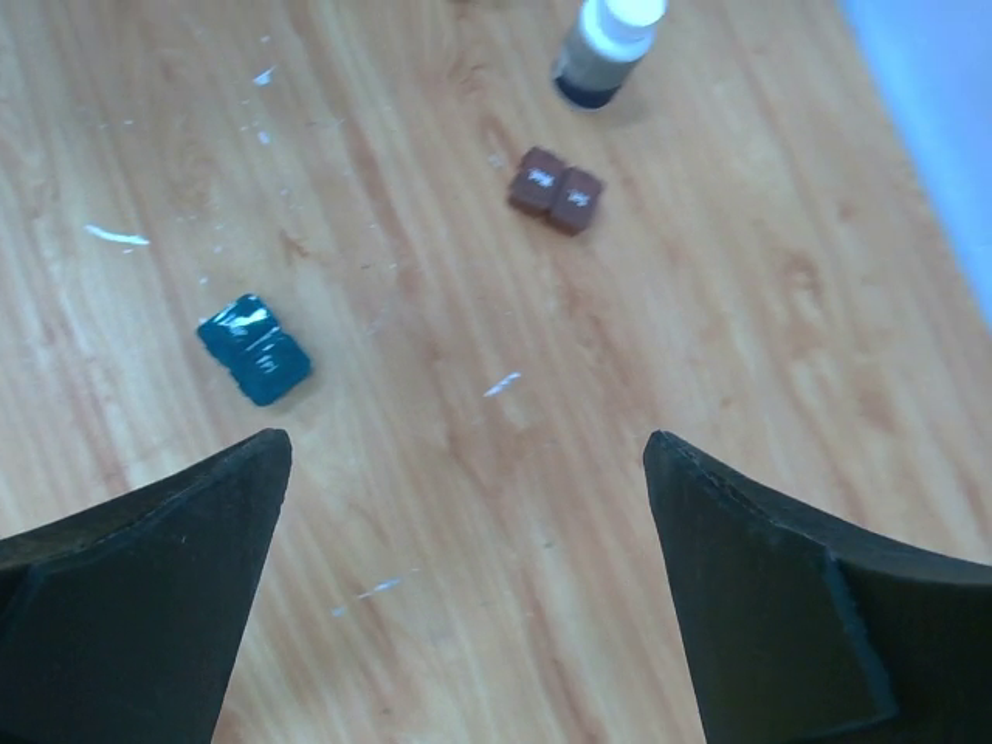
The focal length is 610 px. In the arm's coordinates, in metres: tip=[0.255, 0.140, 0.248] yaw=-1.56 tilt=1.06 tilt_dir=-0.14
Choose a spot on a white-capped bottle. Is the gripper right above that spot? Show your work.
White-capped bottle: at (611, 37)
Where the gripper would land: (381, 462)
Offset right in the picture ≈ 0.124 m
Offset up in the picture ≈ 0.261 m
Picture right, in the arm's axes = (cos(yaw), sin(yaw)) = (cos(-1.56), sin(-1.56)) = (0.011, -1.000)
Picture up, in the arm's axes = (-sin(yaw), cos(yaw)) = (1.000, 0.011)
Move = offset right × picture right + offset up × picture up = 0.124 × (0.011, -1.000) + 0.261 × (1.000, 0.011) = (0.262, -0.121) m
New position = tip + move = (0.255, 0.140) + (0.262, -0.121) = (0.517, 0.019) m
Length of the move = √(0.262² + (-0.121)²) = 0.289 m
Lined up (within 0.02 m)? 0.289 ≥ 0.02, so no
